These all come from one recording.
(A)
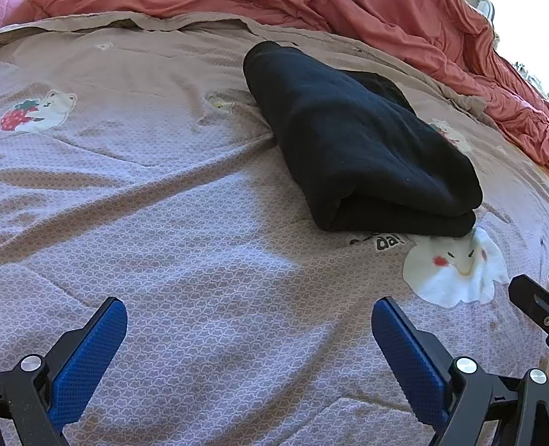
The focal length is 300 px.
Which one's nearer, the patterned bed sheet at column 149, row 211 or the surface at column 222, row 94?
the patterned bed sheet at column 149, row 211

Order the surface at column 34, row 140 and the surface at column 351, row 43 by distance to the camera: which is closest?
the surface at column 34, row 140

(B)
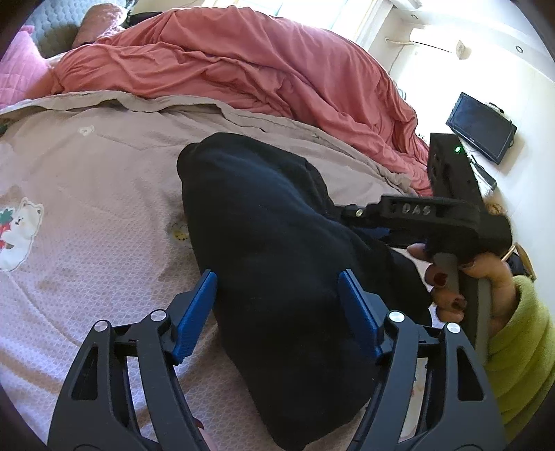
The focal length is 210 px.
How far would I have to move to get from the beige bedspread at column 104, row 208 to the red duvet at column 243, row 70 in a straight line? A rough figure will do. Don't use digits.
forty-six centimetres

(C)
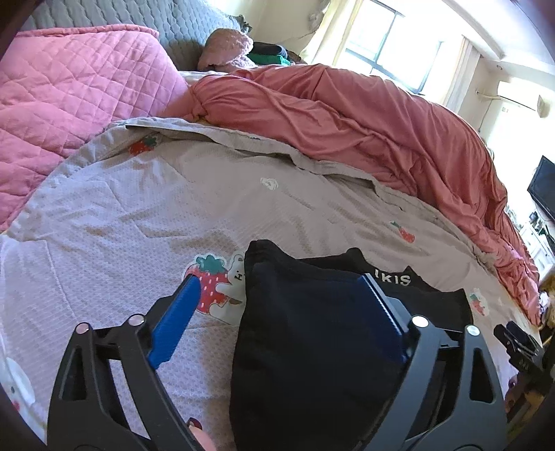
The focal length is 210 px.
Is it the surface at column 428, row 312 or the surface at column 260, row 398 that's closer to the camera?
the surface at column 260, row 398

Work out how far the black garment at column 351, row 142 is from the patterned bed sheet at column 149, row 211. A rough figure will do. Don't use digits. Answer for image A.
fourteen centimetres

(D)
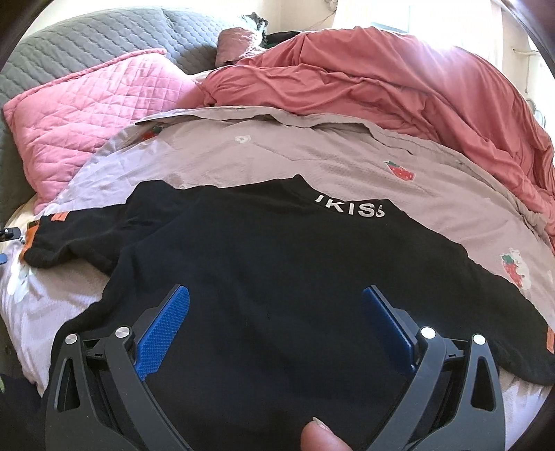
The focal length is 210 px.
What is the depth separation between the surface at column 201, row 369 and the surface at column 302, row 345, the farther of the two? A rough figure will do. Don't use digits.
two centimetres

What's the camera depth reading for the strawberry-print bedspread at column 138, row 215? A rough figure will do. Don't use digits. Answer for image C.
twenty-three centimetres

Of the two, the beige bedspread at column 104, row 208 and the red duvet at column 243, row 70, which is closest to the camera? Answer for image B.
the beige bedspread

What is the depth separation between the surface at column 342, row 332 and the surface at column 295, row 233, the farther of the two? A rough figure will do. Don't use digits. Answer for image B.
three centimetres

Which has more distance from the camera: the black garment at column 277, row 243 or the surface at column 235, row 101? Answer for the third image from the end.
the surface at column 235, row 101

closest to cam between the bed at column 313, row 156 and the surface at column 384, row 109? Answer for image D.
the bed at column 313, row 156

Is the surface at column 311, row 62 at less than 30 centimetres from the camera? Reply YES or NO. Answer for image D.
NO

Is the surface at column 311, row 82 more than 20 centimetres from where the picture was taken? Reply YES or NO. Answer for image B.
YES

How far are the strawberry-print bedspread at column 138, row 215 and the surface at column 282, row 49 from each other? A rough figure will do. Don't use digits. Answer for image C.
one hundred seventy-seven centimetres

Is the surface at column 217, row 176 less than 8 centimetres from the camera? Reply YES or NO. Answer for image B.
NO

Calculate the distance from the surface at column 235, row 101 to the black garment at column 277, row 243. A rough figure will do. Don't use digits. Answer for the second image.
forty-nine centimetres

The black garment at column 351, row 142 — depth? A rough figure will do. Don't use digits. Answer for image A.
nineteen centimetres

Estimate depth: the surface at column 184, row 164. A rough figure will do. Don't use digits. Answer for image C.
thirty-three centimetres

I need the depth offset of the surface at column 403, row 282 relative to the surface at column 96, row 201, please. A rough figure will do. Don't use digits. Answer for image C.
seven centimetres

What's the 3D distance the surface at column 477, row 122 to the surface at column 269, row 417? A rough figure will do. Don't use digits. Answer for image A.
seventy-six centimetres

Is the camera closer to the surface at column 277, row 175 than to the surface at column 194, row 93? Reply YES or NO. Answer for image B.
YES

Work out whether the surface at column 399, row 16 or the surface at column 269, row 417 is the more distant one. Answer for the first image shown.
the surface at column 399, row 16

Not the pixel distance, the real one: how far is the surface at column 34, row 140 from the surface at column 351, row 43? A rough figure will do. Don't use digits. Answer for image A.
sixty-three centimetres

